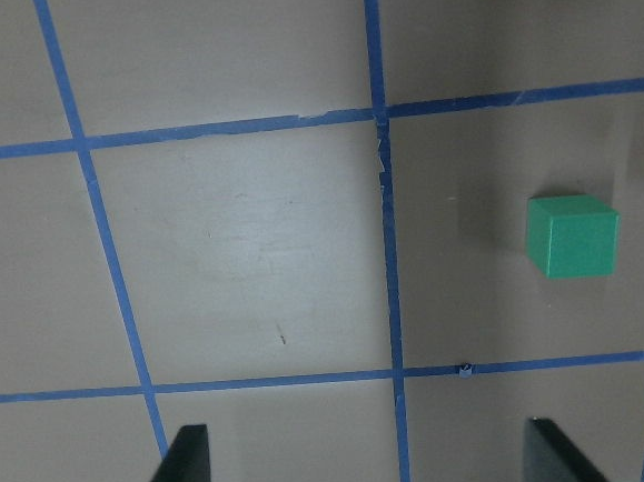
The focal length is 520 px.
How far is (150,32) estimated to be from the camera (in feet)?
1.253

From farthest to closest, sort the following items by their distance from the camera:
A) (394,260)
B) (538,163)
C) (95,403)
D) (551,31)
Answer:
(95,403)
(394,260)
(538,163)
(551,31)

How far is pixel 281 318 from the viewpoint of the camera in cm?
46.2

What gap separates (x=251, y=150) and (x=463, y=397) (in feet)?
0.979

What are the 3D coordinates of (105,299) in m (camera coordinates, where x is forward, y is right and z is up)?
(0.463, -0.195, -0.052)

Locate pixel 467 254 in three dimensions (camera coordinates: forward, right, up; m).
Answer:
(0.433, 0.122, -0.012)

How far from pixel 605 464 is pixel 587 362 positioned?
125 mm

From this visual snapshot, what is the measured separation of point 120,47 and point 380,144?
8.22 inches

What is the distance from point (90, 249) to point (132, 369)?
12.4 cm

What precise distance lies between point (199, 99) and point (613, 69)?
308 mm

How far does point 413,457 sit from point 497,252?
22.8 cm

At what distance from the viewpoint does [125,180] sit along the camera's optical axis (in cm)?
42.2

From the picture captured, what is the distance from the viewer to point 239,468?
0.526m

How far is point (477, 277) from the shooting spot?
440 mm

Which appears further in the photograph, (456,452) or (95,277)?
(456,452)

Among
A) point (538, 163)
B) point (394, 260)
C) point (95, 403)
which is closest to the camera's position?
point (538, 163)

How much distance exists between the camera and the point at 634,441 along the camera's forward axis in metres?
0.494

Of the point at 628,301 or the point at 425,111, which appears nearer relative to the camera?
the point at 425,111

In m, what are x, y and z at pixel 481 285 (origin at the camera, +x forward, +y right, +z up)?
(0.443, 0.137, -0.039)

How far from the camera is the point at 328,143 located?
40.5 cm

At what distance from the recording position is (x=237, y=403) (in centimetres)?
49.7

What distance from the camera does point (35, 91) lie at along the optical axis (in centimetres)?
40.0

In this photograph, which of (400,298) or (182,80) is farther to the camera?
(400,298)
